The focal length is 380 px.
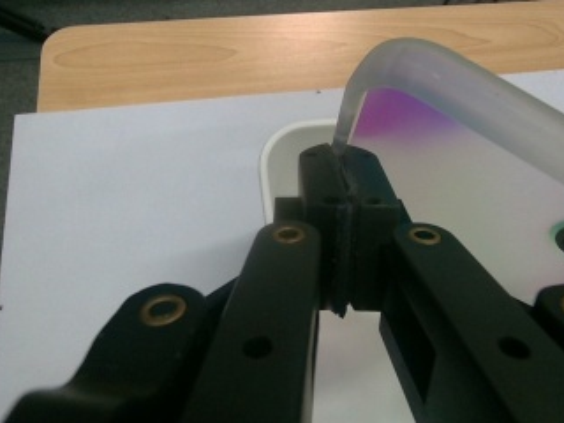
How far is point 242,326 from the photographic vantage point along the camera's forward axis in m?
0.06

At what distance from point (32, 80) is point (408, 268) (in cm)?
128.9

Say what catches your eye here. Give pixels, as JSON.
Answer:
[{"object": "translucent plastic board", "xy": [501, 177]}]

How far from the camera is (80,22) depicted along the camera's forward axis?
3.809 ft

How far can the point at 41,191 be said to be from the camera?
242mm

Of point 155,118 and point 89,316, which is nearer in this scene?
point 89,316

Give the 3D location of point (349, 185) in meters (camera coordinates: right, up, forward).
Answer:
(0.018, 0.007, 0.097)

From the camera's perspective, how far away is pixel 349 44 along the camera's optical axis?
326 mm

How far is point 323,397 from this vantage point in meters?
0.20

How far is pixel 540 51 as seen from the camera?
0.33m

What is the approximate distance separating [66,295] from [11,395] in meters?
0.05

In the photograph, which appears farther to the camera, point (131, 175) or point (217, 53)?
point (217, 53)

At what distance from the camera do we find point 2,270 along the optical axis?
0.731 ft

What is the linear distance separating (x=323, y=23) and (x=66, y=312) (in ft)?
0.96

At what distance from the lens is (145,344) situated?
0.06 meters

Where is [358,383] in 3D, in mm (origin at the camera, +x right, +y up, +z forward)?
(42, -93, 204)

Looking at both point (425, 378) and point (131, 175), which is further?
point (131, 175)

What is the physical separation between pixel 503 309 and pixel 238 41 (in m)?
0.32
